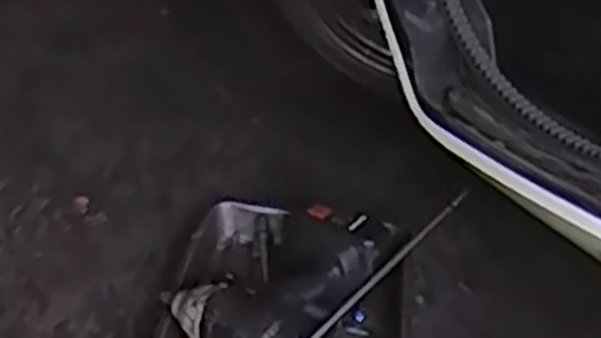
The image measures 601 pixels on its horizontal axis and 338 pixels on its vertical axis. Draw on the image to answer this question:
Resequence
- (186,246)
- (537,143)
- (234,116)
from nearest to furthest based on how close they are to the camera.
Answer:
(537,143) < (186,246) < (234,116)

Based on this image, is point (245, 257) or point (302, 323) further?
point (245, 257)

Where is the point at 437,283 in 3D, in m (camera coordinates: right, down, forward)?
(0.151, 0.127, 1.069)

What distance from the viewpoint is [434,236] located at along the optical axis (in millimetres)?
1138

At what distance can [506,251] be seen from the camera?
117.7 centimetres

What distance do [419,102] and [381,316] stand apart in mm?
234

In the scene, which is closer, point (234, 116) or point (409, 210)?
point (409, 210)

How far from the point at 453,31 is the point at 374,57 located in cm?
35.9

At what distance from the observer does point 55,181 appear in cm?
116.3

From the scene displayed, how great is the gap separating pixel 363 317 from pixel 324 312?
0.052m

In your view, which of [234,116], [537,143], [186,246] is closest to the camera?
[537,143]

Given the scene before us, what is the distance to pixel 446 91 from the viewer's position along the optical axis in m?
0.953

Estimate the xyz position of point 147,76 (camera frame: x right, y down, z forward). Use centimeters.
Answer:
(-23.5, -14.3, 142.0)

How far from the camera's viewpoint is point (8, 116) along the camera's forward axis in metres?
1.238

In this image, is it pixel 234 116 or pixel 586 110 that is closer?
pixel 586 110

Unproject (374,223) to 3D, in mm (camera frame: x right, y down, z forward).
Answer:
(80, 60, 1046)

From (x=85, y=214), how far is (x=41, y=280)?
13.8 cm

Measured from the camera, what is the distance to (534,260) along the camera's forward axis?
46.53 inches

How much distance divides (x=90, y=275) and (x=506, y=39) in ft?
1.685

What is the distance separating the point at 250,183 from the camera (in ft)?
4.197

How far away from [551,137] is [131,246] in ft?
1.596

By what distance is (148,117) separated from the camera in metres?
1.344

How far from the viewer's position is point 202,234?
1068 millimetres
